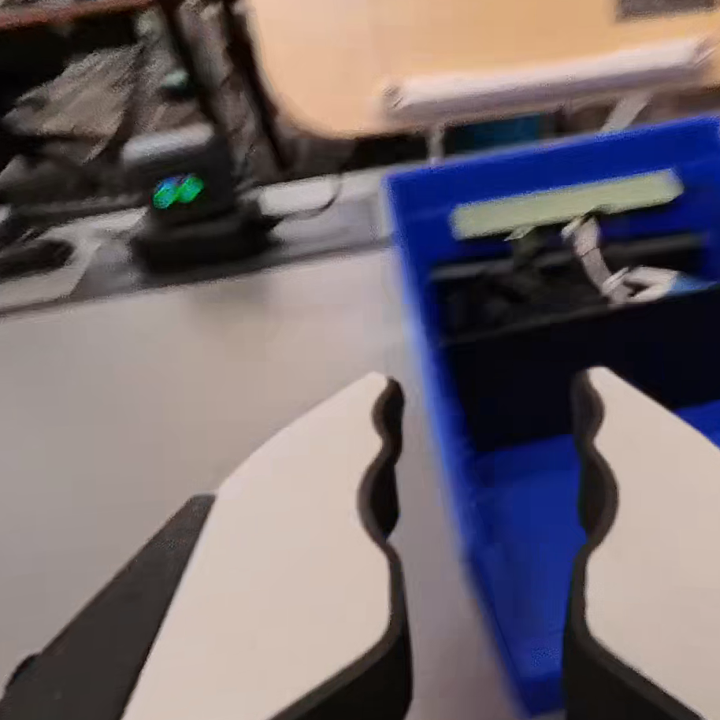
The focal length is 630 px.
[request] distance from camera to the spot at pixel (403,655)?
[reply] Depth: 0.070 m.
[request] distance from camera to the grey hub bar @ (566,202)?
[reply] Depth: 0.372 m.
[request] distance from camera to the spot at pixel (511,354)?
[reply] Depth: 0.287 m.
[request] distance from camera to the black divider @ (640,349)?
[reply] Depth: 0.288 m.
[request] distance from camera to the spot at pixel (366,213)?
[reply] Depth: 0.606 m.
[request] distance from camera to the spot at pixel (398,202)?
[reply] Depth: 0.392 m.
